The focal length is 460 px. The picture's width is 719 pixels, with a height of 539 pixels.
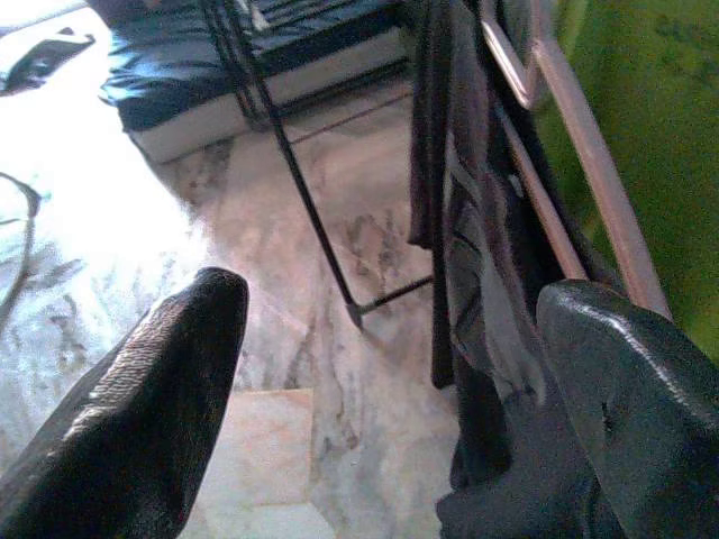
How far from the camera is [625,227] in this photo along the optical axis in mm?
134

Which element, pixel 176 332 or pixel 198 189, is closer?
pixel 176 332

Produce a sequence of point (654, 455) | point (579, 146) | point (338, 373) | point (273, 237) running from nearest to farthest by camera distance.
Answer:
1. point (654, 455)
2. point (579, 146)
3. point (338, 373)
4. point (273, 237)

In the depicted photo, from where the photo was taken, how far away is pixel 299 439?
2.697 feet

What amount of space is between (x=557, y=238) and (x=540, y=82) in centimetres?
5.9

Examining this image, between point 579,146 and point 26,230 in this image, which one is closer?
point 579,146

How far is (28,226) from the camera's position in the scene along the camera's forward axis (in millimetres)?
1252

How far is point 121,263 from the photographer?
1141 mm

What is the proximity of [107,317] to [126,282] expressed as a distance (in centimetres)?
9.7

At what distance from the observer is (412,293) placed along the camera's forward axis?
3.143 feet

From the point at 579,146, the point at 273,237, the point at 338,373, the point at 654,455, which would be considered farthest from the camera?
the point at 273,237

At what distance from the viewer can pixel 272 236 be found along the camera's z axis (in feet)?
3.647

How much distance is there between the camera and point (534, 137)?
0.620ft

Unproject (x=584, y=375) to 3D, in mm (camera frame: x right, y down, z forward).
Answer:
(40, 19, 83)

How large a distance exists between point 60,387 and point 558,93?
3.635ft

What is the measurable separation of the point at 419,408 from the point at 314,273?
0.379 metres

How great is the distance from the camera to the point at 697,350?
0.066 meters

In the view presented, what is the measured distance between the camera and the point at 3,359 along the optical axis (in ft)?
3.340

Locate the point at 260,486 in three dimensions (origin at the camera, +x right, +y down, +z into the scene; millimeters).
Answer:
(-182, 375, 786)

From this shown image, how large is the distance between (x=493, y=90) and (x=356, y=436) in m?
0.712

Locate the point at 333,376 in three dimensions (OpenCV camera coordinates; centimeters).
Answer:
(-6.3, 20.7, 88.1)
